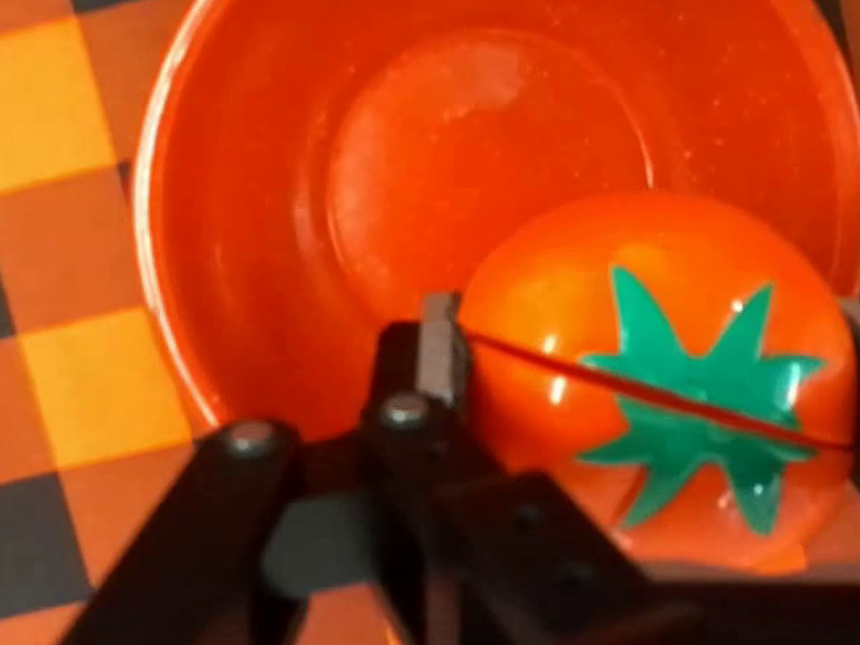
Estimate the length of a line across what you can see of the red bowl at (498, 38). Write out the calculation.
Actual span ~ 15.8 cm
Edge pixels: (134, 202), (818, 17)
Apparent span = sqrt((818 - 134)**2 + (202 - 17)**2) = 709 px
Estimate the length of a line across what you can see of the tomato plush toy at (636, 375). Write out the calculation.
Actual span ~ 5.5 cm
Edge pixels: (474, 364), (856, 392)
Apparent span = sqrt((856 - 474)**2 + (392 - 364)**2) = 383 px
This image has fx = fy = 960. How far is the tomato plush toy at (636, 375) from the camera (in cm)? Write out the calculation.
Depth = focal length * actual span / apparent span = 960 * 5.5 / 383 = 13.8 cm
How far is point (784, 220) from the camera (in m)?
0.229
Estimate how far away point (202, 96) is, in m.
0.229
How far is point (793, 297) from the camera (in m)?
0.137
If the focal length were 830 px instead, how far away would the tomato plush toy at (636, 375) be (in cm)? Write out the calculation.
Depth = focal length * actual span / apparent span = 830 * 5.5 / 383 = 11.9 cm
